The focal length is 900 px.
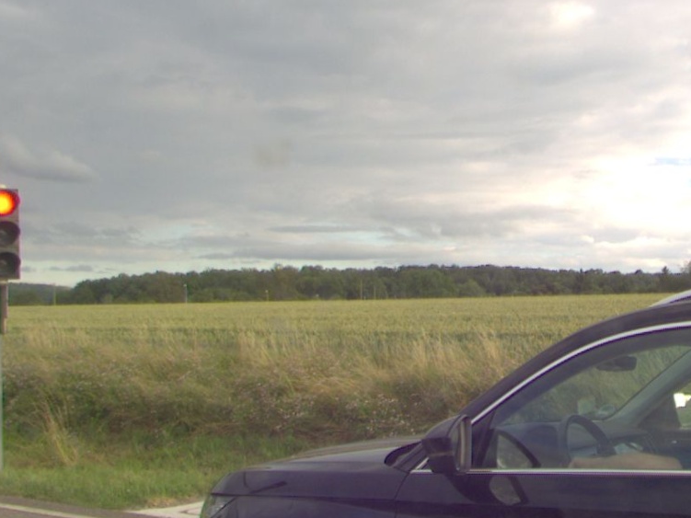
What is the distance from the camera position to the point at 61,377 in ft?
54.7

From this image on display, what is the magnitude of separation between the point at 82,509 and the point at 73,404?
25.3 feet

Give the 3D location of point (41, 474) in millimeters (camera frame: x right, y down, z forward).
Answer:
(-3325, 2342, 10615)

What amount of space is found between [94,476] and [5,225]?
11.9 ft

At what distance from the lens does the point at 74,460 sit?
12881 mm

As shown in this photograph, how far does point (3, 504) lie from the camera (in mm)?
9158

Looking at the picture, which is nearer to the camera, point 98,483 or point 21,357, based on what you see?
point 98,483

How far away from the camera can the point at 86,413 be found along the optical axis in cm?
1584

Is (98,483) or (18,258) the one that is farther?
(18,258)

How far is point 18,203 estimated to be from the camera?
12.3m

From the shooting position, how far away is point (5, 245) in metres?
12.2

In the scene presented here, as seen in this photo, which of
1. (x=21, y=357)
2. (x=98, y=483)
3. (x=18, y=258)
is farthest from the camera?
(x=21, y=357)

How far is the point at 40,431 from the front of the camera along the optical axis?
16.1 meters

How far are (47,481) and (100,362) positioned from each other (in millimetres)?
7391

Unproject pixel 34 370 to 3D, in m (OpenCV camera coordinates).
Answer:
(-5.74, 2.08, 18.13)

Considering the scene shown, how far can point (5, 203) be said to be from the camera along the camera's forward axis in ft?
40.4

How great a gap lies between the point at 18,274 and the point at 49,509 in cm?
433

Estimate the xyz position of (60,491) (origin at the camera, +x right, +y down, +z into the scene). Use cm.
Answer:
(-286, 232, 965)

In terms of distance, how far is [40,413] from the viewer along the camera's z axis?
55.5 feet

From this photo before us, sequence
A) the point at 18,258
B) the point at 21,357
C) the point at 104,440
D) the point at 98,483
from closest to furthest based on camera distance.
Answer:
1. the point at 98,483
2. the point at 18,258
3. the point at 104,440
4. the point at 21,357

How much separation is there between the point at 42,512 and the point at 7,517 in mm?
281

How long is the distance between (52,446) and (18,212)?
4.77 metres
